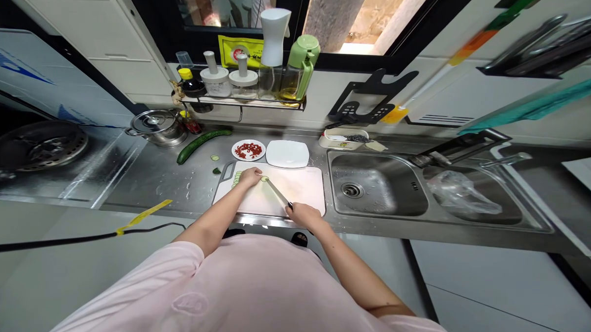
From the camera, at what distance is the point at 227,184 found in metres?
0.55

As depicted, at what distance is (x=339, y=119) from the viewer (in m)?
0.61

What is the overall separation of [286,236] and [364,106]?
1.25 metres

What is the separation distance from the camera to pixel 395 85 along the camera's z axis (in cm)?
52.4

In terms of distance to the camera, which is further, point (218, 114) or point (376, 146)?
point (376, 146)

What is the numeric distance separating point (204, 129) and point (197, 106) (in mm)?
286

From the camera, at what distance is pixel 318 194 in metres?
0.61

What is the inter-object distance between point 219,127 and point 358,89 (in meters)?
0.61

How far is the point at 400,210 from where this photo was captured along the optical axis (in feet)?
2.71

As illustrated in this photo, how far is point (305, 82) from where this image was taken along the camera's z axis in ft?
1.22

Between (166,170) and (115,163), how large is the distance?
0.758ft

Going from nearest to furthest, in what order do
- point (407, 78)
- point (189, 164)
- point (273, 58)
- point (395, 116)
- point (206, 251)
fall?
point (206, 251) < point (273, 58) < point (407, 78) < point (189, 164) < point (395, 116)

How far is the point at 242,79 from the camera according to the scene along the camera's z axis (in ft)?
1.25

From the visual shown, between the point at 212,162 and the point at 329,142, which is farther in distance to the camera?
the point at 329,142

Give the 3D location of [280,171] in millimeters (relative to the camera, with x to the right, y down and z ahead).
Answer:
(-62, 28, 627)

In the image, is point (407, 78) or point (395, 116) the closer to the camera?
point (407, 78)

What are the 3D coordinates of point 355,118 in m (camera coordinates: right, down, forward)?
(0.202, -0.222, 0.609)

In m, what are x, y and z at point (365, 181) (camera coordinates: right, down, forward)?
(0.352, 0.110, 0.934)

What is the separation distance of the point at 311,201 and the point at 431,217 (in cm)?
47.1

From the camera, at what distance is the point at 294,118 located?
2.316ft

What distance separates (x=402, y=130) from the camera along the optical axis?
0.80 m

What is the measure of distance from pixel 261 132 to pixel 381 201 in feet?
2.44

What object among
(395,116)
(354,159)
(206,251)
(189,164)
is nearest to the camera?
(206,251)
